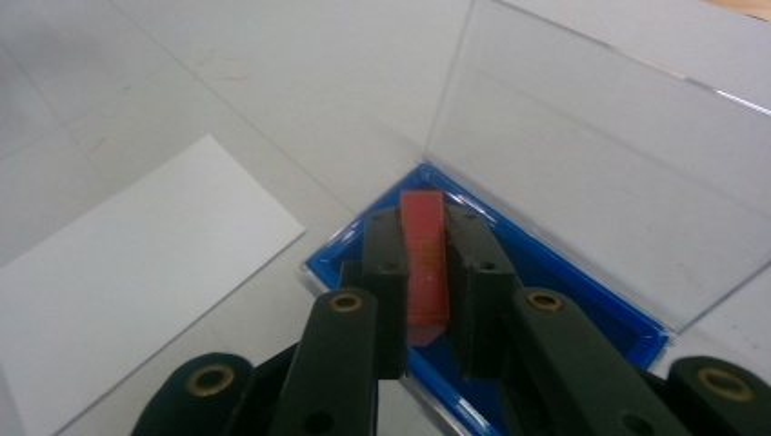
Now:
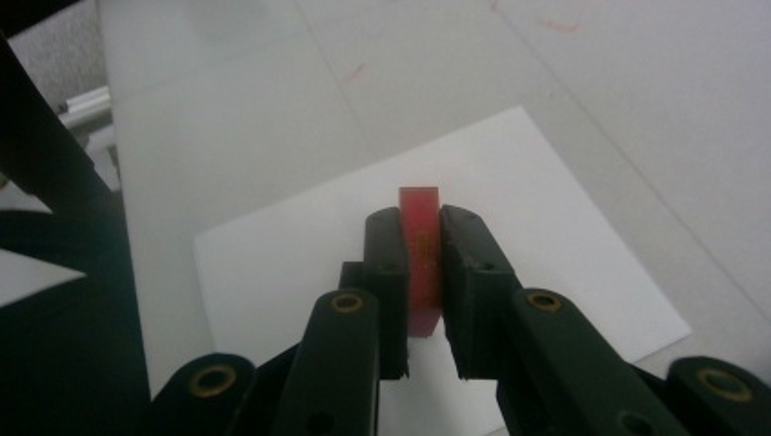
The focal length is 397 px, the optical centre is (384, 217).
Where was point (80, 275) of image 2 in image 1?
out of view
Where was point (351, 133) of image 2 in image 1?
[96, 184]
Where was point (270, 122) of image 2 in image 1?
[34, 195]
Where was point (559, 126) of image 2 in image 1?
[235, 139]
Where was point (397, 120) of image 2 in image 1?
[128, 167]
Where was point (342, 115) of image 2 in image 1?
[90, 174]
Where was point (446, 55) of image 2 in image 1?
[162, 116]
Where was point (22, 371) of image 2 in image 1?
out of view
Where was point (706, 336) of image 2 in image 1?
[317, 229]
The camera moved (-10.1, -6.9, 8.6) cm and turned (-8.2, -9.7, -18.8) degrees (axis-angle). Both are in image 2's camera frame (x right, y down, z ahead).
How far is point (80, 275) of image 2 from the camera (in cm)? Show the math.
Same point in image 1: out of view, so can't triangulate
Depth ≈ 21.1 cm
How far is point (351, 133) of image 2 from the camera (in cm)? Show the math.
Same point in image 1: (96, 184)
Lens distortion: small
With the camera's turn undone = (96, 184) rotated by (8.2, 9.7, 18.8) degrees = (211, 57)
Disparity in x = 211 − 351 = -140 px
Pixels from centre = 211 − 384 = -173 px
Depth = (focal length × move right − pixels from centre × move ahead) ÷ disparity = (397 × (-10.1) − (-173) × 8.6) ÷ (-140) = (-4009.7 − (-1487.8)) ÷ (-140) = -2521.9 ÷ (-140) = 18.0 cm
